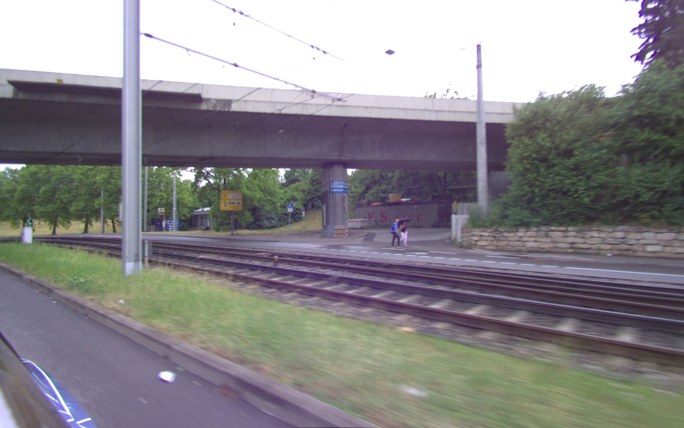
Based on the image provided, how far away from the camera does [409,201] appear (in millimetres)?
43930

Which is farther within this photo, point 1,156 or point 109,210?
point 109,210

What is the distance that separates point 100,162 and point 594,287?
3148 cm

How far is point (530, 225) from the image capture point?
59.3 ft

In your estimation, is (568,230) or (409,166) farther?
(409,166)

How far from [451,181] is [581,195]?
3880 cm

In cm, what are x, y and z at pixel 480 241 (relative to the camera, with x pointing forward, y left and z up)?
(1962, -793, -152)

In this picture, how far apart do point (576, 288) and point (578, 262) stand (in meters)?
8.69

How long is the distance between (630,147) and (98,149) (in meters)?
32.2

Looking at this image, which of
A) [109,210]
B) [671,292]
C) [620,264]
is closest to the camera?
[671,292]

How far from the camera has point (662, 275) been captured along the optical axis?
10706 mm

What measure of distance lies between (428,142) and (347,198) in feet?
27.4

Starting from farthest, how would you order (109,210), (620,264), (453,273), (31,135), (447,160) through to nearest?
(109,210), (447,160), (31,135), (620,264), (453,273)

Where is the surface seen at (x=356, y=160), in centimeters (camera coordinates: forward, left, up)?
(2985, -170, 428)

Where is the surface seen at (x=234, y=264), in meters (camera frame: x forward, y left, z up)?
(13.18, 3.80, -1.85)

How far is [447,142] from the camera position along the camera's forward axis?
1210 inches

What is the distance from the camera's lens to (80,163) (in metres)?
25.4

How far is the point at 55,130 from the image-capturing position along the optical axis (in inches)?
954

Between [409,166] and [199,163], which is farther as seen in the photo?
[409,166]

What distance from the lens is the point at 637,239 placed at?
15229mm

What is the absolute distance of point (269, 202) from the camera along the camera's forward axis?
158 ft

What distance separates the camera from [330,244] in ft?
90.8

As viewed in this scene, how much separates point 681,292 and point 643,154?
1193 cm
